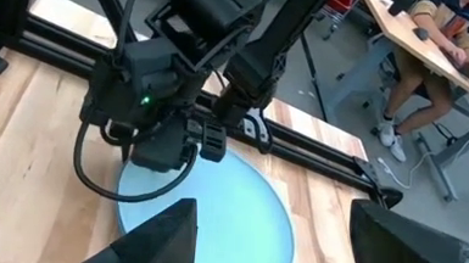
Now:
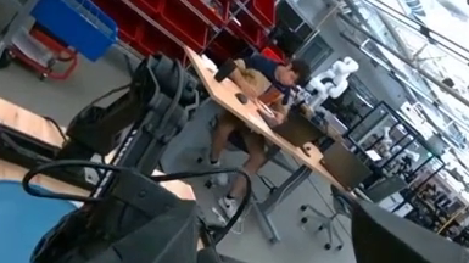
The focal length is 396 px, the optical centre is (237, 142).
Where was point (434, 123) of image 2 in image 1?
out of view
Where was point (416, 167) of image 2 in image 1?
out of view
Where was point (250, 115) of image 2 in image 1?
[430, 53]
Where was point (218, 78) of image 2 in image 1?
[393, 11]
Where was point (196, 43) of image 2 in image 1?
out of view
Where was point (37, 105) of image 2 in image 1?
hidden
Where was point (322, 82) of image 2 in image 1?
out of view
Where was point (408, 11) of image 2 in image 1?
out of view
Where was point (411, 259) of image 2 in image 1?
on the gripper
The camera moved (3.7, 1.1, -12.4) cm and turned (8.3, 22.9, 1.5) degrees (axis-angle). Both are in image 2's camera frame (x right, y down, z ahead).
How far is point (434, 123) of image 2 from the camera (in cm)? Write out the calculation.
In image 1: out of view, so can't triangulate
Depth by eye ≈ 505.3 cm
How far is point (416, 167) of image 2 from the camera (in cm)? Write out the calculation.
In image 1: out of view, so can't triangulate
Depth by eye ≈ 497.2 cm
